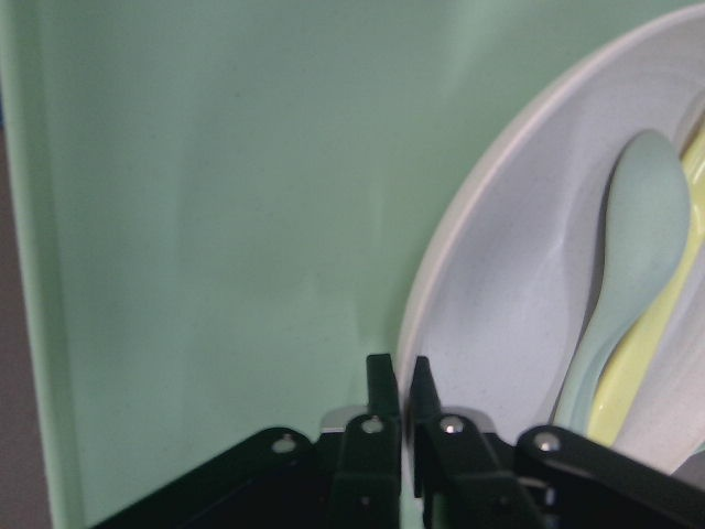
camera depth of the spot at pixel x=36, y=374 (cm):
13
camera depth of the spot at pixel x=387, y=388 (cm):
13
camera depth of the spot at pixel x=372, y=106 (cm):
15
camera depth of the spot at pixel x=131, y=368 (cm):
15
camera depth of the spot at pixel x=684, y=370 (cm):
25
camera depth of the spot at pixel x=424, y=85 (cm):
16
camera-to-spot at pixel x=603, y=317 distance (cm):
20
distance between the spot at pixel x=603, y=317 and the spot at pixel x=372, y=106 (cm):
12
